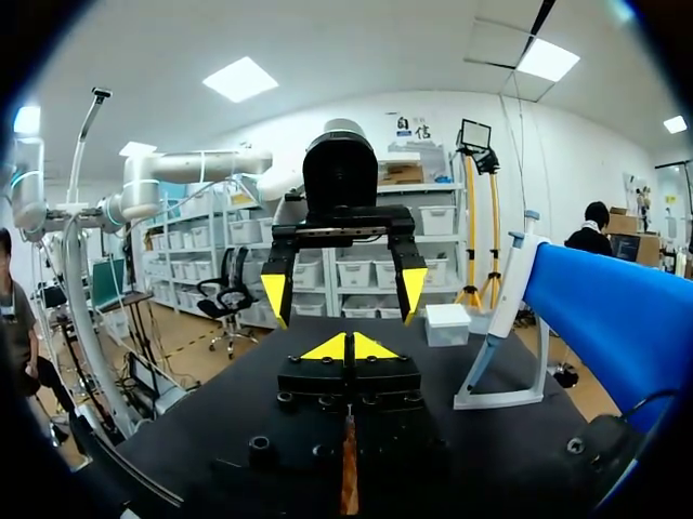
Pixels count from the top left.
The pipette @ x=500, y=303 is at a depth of 20.0 centimetres.
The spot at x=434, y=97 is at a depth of 203.3 centimetres.
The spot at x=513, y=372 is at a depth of 31.7 centimetres.
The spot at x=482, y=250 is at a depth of 206.9 centimetres.
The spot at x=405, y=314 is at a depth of 15.1 centimetres.
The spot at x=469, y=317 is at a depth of 48.6 centimetres.
